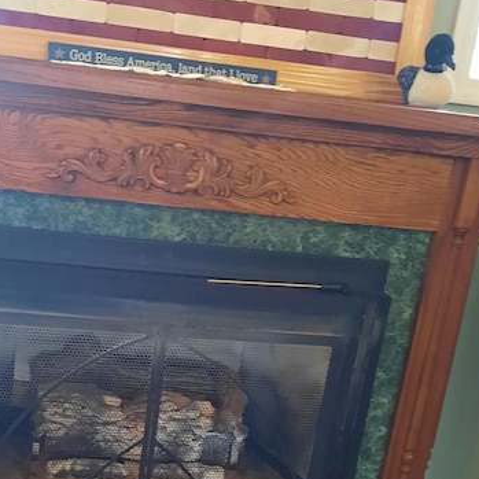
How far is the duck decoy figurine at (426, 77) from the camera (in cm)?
143.0
